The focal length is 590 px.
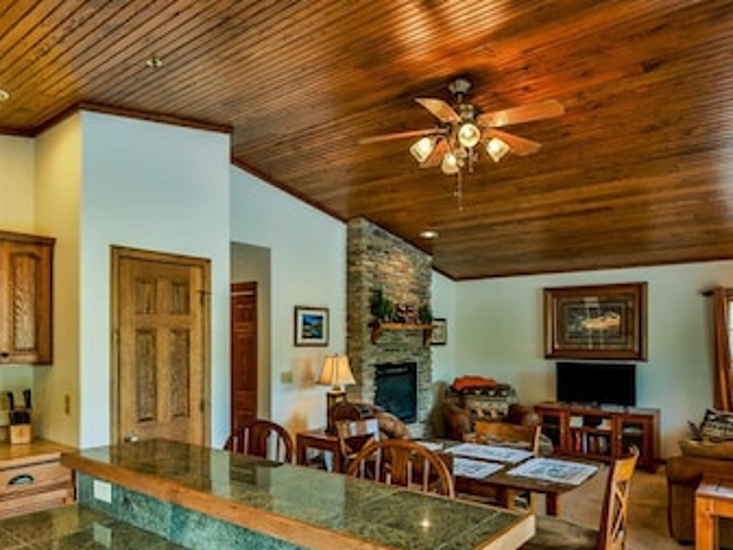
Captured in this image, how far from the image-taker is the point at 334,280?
6.50 m

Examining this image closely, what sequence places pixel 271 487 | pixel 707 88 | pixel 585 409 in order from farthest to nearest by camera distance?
pixel 585 409
pixel 707 88
pixel 271 487

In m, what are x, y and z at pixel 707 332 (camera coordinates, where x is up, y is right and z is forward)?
(-0.72, 3.98, 7.09)

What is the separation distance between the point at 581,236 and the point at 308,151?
3273mm

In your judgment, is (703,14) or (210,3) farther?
(703,14)

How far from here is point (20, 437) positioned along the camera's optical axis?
3405 millimetres

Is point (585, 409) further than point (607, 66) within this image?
Yes

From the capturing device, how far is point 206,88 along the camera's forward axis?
363cm

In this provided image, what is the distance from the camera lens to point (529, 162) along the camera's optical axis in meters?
5.07

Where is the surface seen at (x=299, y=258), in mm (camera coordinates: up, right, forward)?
(137, -700, 6072)

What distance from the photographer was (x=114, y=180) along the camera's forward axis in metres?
3.63

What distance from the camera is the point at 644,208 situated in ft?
18.9

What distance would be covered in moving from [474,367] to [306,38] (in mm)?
6320

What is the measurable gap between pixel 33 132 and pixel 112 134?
0.65 m

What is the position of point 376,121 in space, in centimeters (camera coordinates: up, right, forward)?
(108, 5, 445)

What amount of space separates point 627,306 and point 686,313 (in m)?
0.64

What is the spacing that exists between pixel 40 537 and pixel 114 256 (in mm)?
2145

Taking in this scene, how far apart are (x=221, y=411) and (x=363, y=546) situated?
3.21m

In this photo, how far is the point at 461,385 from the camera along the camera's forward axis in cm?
786

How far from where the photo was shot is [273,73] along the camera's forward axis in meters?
3.54

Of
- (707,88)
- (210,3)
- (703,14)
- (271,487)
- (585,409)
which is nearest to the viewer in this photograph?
(271,487)

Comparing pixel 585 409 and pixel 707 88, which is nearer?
pixel 707 88

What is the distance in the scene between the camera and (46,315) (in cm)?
356
